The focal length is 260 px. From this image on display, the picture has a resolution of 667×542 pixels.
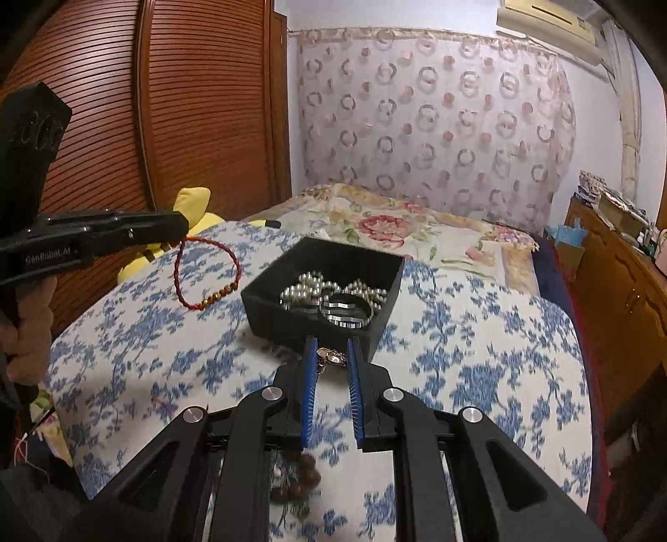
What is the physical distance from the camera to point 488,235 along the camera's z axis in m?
1.07

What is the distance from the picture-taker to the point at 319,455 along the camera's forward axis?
0.532 feet

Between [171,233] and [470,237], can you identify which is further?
[470,237]

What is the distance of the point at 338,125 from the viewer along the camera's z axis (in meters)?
1.88

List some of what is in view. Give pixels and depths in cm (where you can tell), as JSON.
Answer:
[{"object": "black jewelry box", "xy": [267, 302], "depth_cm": 21.9}, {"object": "red string bracelet", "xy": [195, 266]}, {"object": "wooden bead bracelet", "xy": [298, 484]}, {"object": "silver bangle", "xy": [346, 311]}, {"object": "small gold-toned trinket", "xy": [331, 356]}]

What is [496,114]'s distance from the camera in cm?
128.8

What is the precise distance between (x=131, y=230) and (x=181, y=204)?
23.82 inches

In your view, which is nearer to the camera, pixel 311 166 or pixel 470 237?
pixel 470 237

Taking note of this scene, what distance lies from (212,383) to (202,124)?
102.5cm

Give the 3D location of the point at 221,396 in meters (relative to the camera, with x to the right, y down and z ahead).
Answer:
(-0.100, 0.104, 0.200)

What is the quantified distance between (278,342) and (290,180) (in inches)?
91.39

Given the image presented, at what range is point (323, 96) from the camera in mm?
1773

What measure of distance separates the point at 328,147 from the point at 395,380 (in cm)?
221.5

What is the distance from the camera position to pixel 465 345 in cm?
24.3

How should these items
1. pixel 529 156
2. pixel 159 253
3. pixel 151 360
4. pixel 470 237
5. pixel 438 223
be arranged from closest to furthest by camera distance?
pixel 151 360 < pixel 159 253 < pixel 470 237 < pixel 438 223 < pixel 529 156

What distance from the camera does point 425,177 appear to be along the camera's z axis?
6.039 ft

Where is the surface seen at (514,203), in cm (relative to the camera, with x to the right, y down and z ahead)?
(141.8, -60.6, 156.8)

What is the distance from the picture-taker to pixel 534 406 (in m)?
0.17
